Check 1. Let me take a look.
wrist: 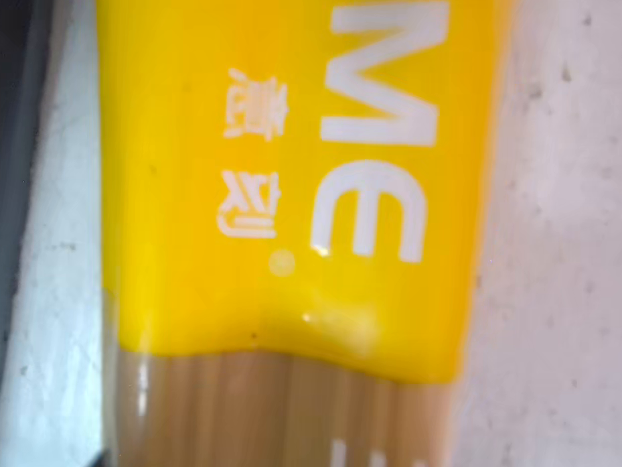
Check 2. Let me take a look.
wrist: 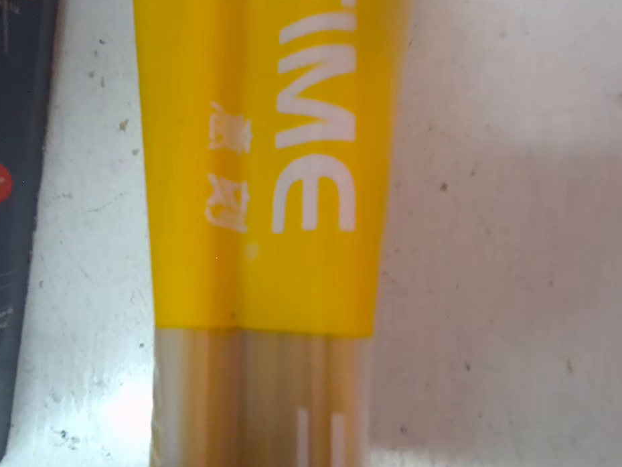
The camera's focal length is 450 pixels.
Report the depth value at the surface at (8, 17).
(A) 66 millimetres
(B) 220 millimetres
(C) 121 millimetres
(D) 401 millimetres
(C)
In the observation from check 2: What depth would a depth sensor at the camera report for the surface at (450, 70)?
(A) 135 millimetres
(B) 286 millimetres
(A)
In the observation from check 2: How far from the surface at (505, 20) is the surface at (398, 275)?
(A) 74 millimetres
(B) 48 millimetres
(A)
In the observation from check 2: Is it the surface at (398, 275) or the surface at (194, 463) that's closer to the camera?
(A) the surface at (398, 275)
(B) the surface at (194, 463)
(B)
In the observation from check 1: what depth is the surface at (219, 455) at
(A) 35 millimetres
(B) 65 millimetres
(B)
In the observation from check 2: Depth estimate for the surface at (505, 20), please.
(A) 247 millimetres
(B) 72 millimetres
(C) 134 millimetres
(C)
